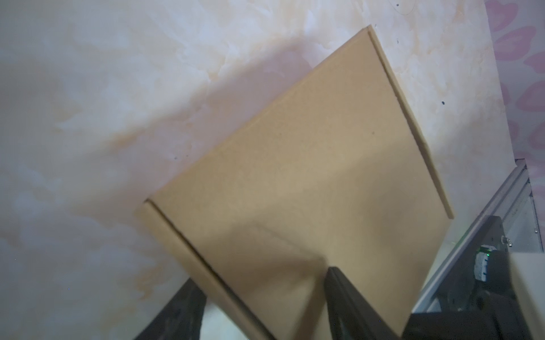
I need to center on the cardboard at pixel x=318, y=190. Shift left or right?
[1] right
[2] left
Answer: [1]
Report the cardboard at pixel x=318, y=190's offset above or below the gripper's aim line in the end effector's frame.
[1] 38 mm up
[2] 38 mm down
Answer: [1]
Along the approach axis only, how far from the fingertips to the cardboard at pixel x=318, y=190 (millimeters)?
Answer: 15 mm
